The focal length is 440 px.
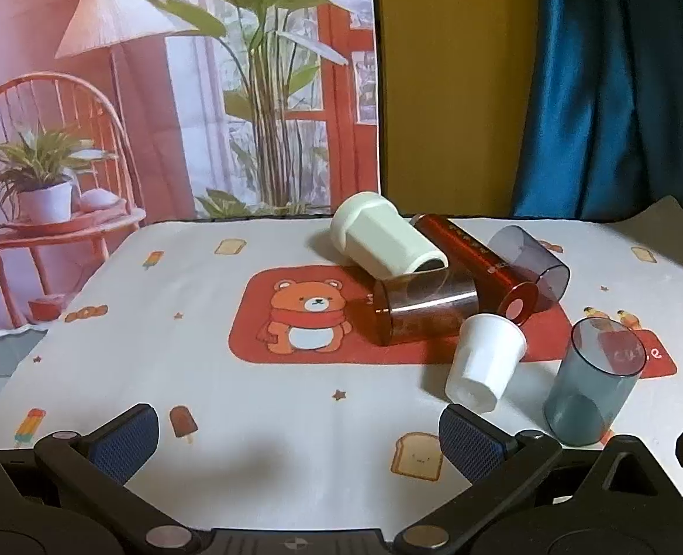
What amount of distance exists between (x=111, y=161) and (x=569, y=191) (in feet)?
2.777

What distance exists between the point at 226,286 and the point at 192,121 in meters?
0.410

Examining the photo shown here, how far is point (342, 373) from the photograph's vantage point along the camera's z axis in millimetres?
400

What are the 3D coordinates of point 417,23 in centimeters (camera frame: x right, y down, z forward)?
(14.1, -44.1, 66.1)

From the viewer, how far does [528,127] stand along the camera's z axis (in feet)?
1.989

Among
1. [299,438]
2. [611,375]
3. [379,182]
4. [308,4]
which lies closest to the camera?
[611,375]

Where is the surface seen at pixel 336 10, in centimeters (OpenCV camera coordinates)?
(0.3, -48.5, 69.0)

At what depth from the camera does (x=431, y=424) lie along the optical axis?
0.347 metres

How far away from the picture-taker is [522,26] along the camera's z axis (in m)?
0.548

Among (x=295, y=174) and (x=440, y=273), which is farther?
(x=295, y=174)

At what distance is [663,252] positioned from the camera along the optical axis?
1.907 ft

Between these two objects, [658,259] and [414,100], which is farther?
[414,100]

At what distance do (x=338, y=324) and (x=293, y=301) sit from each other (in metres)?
0.069

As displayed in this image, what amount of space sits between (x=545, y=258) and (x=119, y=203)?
785mm

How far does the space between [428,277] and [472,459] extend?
0.309 metres

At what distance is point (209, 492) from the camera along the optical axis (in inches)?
11.45

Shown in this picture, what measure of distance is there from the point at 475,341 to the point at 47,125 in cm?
84.3

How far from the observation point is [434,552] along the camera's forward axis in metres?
0.056

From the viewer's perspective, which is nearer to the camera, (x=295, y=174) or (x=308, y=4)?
(x=308, y=4)

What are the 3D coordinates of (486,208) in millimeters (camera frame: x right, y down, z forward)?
(261, -125, 752)

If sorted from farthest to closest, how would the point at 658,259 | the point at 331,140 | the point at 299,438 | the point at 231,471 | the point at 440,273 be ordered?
the point at 331,140
the point at 658,259
the point at 440,273
the point at 299,438
the point at 231,471

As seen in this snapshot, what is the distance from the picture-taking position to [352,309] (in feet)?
1.578

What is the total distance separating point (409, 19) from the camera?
66.7cm
